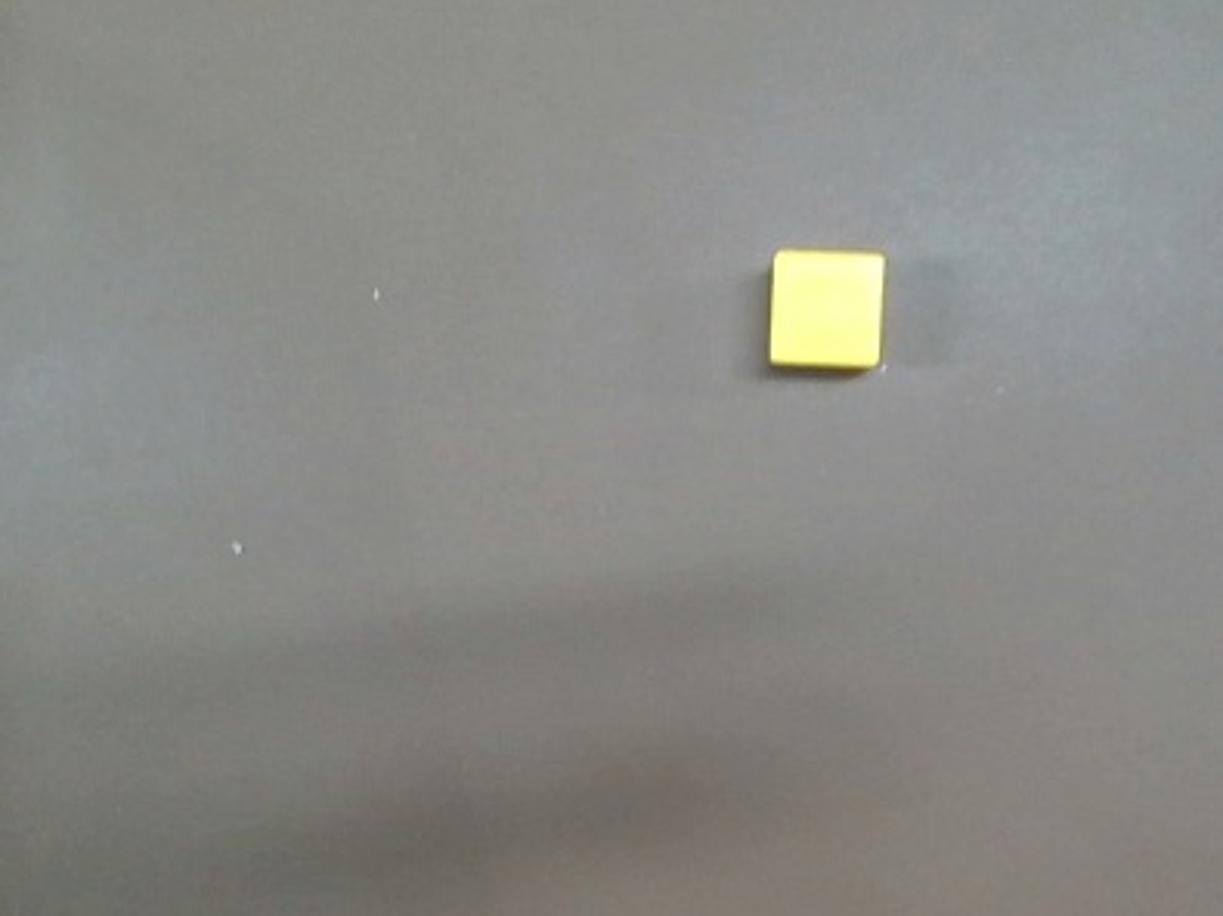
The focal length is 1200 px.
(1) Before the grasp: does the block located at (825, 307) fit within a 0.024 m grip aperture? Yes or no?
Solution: No
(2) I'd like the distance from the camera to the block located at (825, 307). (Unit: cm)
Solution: 55.0
